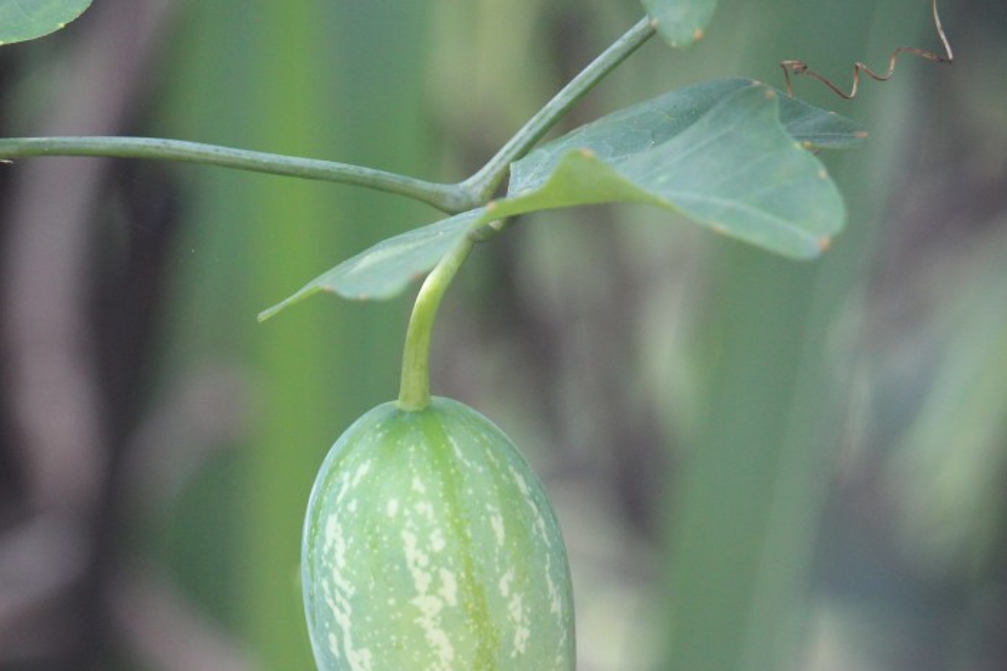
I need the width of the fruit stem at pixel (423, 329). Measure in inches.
The width of the fruit stem at pixel (423, 329) is 0.1 in.
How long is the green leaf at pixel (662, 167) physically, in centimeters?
The physical length of the green leaf at pixel (662, 167) comes to roughly 6.7 cm.
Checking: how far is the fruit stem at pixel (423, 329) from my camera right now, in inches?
The distance from the camera to the fruit stem at pixel (423, 329) is 11.2 in.
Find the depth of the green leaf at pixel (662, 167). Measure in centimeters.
The estimated depth of the green leaf at pixel (662, 167) from the camera is 26.8 cm.
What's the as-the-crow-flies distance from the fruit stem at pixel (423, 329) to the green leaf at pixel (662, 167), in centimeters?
Measured in 3D, the distance from the fruit stem at pixel (423, 329) to the green leaf at pixel (662, 167) is 3.4 cm.
